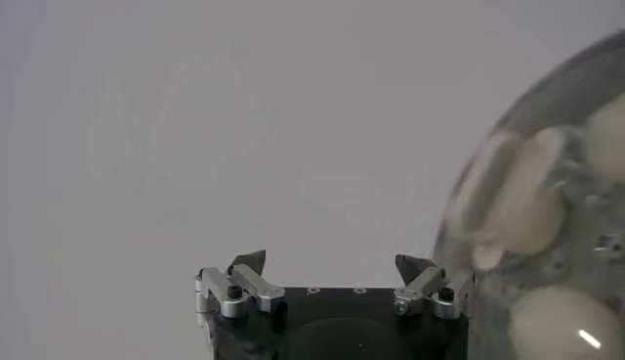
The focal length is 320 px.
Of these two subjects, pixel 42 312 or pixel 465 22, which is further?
pixel 42 312

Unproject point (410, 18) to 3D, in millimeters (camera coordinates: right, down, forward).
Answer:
(147, -247, 485)

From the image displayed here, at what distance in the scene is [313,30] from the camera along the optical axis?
19.39 inches

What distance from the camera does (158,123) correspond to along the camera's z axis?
0.514 m

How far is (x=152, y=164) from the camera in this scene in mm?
521

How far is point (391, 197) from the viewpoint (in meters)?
0.511

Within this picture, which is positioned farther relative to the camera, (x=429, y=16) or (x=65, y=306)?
(x=65, y=306)

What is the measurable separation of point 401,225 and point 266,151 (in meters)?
0.247

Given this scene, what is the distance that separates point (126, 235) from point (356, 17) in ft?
1.674

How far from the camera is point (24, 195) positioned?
20.64 inches

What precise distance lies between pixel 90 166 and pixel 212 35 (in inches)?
11.49

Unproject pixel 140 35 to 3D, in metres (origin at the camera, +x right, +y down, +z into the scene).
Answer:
(-0.277, -0.231, 0.507)

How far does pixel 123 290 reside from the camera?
0.546m

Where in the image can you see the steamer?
[587,89]

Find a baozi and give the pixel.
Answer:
[561,324]

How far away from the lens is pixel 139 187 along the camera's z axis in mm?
526

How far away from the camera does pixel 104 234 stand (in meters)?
0.532

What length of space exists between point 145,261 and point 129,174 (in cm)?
14.9
